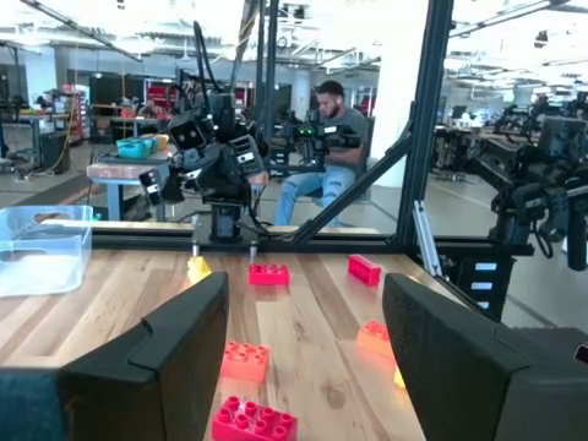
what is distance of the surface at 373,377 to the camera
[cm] 42.0 cm
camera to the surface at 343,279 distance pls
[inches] 26.1 in
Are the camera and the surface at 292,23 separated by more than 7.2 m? no
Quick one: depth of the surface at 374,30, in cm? 418.0 cm
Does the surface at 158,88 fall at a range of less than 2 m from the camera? no
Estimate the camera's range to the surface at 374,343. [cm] 46.6 cm
